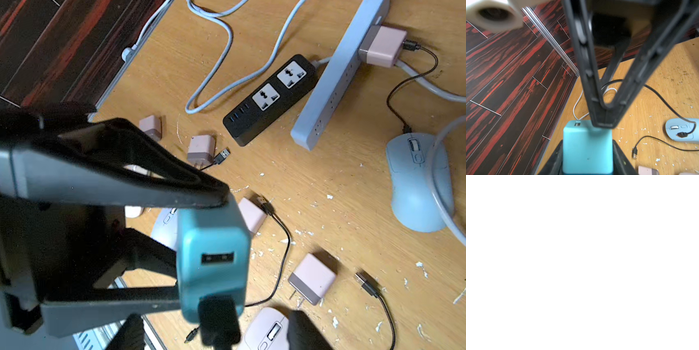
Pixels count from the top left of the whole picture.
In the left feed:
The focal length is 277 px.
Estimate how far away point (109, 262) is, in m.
0.145
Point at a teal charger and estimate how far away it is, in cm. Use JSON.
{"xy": [212, 254], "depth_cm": 10.2}
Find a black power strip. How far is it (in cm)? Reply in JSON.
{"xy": [270, 100], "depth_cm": 43.3}
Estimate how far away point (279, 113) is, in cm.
44.4
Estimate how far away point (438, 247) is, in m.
0.311
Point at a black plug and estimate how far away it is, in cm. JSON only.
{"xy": [219, 322], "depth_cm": 9.8}
